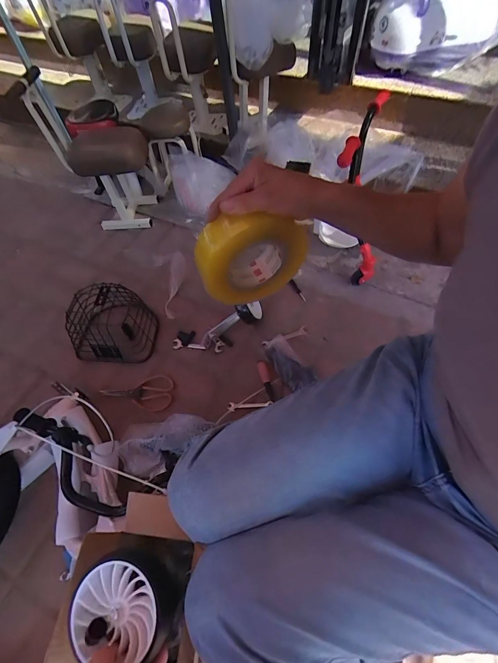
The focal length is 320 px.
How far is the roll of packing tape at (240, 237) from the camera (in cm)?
43.5
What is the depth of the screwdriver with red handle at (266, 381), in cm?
89.2
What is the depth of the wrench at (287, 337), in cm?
95.4
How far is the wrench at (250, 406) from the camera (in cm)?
87.2
